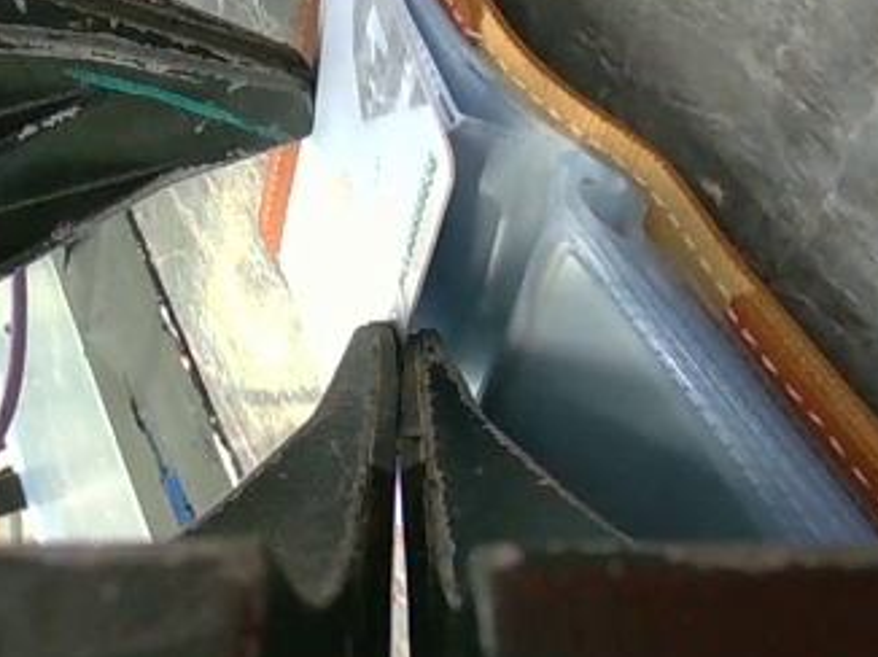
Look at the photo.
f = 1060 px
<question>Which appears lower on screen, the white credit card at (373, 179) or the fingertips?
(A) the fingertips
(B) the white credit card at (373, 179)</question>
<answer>(A)</answer>
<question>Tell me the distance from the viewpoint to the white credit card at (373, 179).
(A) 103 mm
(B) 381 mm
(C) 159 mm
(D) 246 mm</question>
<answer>(C)</answer>
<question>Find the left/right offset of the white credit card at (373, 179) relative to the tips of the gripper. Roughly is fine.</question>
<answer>left by 4 mm</answer>
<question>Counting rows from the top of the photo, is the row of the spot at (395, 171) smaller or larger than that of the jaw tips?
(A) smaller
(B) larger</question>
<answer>(A)</answer>
